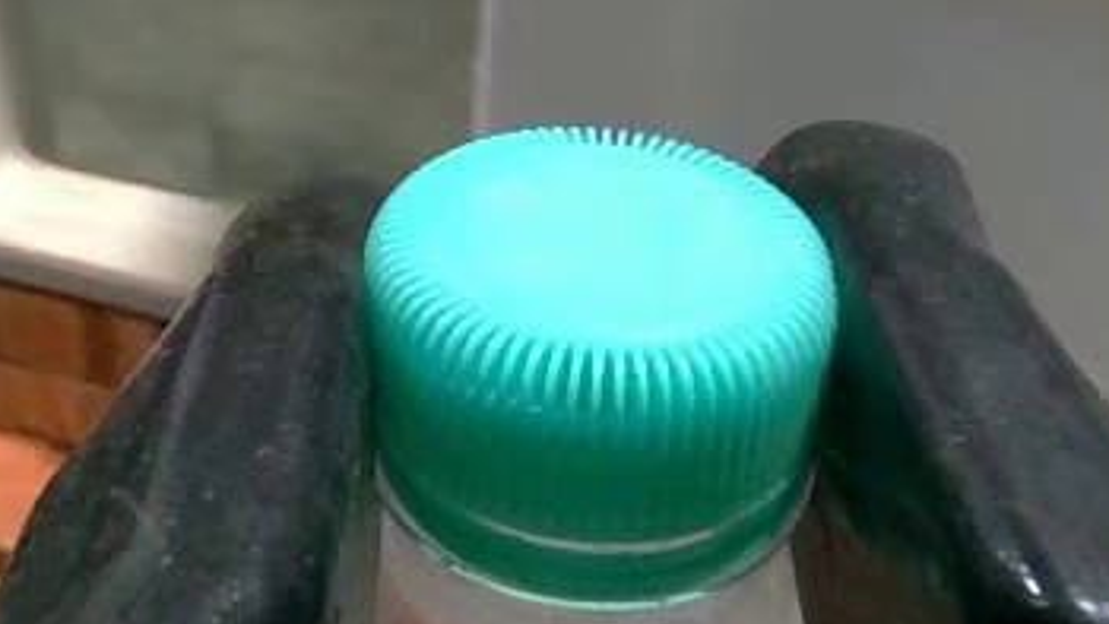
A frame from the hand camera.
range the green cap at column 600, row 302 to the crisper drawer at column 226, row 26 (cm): 73
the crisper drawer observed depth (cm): 78
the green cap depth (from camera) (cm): 7
